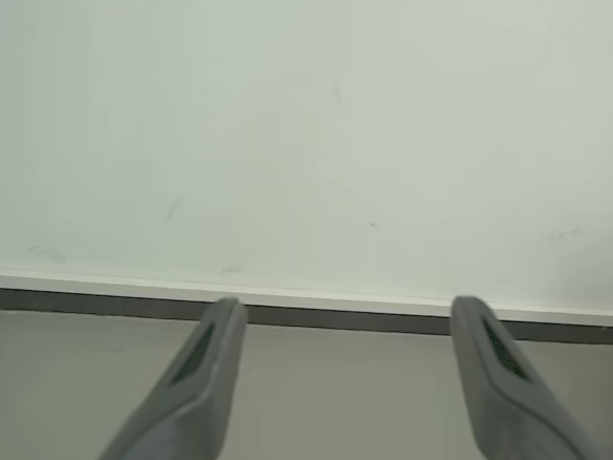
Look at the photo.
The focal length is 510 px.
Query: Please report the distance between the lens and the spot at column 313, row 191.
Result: 70.6cm
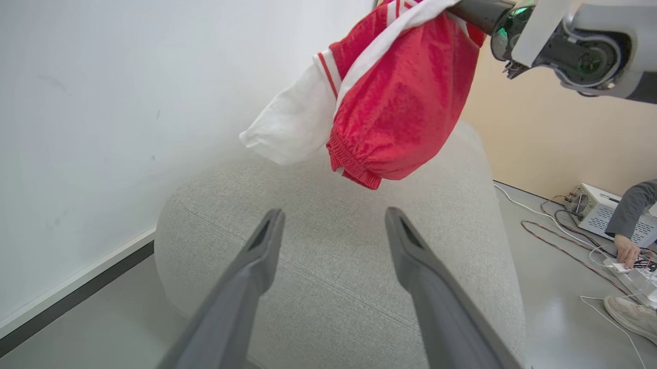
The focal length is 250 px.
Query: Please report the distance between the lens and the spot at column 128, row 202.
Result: 53.5cm
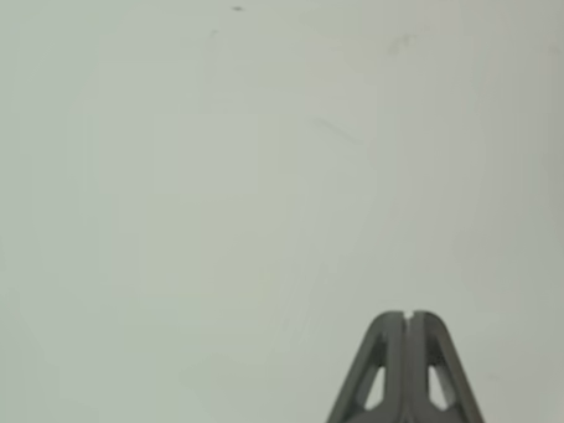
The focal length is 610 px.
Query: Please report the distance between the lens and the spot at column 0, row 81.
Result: 67.0cm
